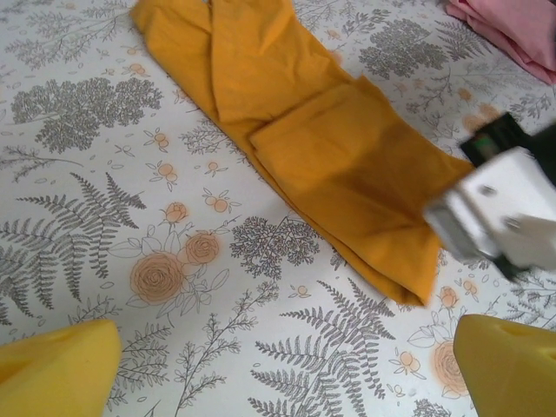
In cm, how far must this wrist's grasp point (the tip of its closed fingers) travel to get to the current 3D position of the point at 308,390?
18.3

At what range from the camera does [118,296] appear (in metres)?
0.251

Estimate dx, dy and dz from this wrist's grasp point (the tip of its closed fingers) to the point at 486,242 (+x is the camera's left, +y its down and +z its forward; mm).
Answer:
(-106, -17, 82)

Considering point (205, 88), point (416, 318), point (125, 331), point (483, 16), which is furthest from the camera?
point (483, 16)

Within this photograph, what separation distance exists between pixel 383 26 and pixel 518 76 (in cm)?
21.2

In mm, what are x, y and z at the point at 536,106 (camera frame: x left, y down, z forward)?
(-355, -143, 465)

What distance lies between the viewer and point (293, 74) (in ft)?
1.252

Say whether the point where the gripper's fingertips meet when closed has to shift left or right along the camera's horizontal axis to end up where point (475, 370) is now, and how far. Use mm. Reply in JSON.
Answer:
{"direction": "right", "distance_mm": 48}

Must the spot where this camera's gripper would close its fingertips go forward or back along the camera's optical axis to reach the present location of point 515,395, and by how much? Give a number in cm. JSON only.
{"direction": "back", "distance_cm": 2.2}

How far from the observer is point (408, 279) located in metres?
0.276

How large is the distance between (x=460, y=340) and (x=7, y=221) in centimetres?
31.2

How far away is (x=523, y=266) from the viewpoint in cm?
17.0

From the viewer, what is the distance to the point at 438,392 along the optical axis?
0.867 feet

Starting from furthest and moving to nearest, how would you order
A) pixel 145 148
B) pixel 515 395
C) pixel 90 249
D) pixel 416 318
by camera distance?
pixel 145 148
pixel 416 318
pixel 90 249
pixel 515 395

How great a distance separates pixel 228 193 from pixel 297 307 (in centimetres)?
11.7

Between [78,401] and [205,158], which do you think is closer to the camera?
[78,401]

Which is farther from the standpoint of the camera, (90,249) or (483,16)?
(483,16)

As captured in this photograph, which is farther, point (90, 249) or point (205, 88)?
point (205, 88)

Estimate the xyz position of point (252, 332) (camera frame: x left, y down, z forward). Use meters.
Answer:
(0.022, 0.094, 0.258)

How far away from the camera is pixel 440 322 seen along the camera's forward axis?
29.1 cm

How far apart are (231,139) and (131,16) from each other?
0.651 ft

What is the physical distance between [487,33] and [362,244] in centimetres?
44.1

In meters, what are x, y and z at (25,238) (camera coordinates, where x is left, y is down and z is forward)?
(0.196, 0.023, 0.257)

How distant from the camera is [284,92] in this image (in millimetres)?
361

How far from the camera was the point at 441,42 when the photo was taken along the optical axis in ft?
1.616

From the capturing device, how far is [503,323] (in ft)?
0.274

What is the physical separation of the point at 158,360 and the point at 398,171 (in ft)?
0.896
